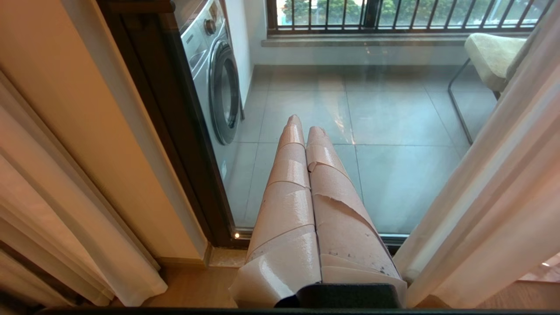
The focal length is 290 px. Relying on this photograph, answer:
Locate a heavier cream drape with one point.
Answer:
(65, 240)

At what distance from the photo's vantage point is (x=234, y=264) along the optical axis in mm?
1176

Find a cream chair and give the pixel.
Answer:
(490, 56)
